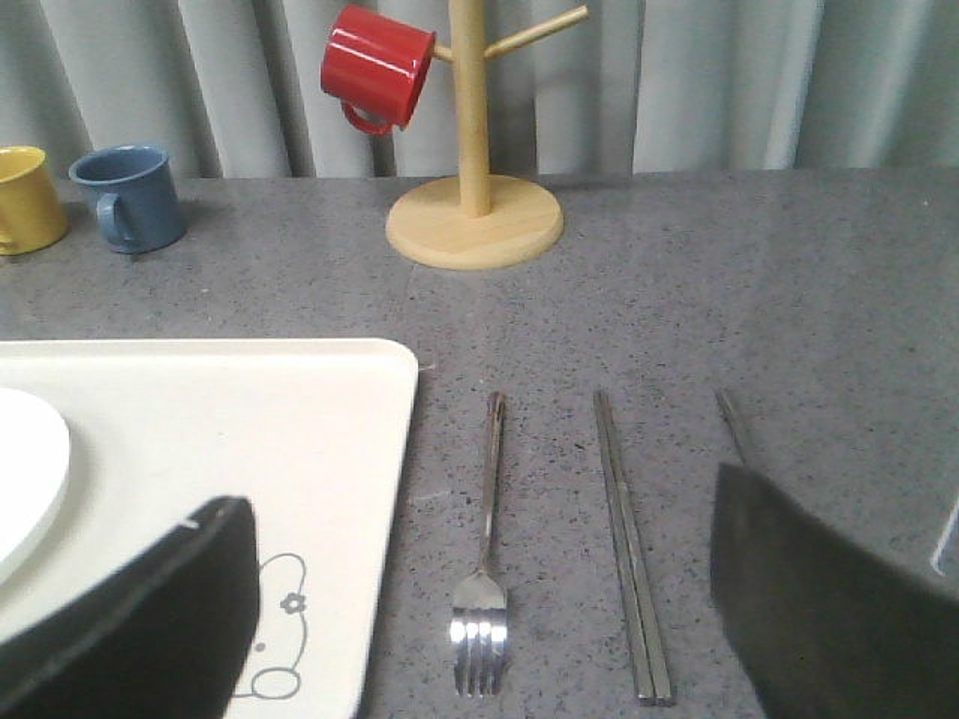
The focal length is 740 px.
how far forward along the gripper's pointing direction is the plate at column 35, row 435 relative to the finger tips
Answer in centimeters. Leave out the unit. 27.5
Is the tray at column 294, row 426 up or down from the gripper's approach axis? down
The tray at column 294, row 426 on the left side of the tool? Yes.
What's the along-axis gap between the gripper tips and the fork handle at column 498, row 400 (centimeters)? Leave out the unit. 30.4
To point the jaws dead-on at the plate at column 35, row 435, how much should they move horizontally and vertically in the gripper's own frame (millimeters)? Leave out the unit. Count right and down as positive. -253, 126
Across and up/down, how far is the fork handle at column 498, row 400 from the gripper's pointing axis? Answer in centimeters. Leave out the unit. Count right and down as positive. 0.9, 11.7
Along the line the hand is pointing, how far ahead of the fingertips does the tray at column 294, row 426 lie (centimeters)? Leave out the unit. 29.0
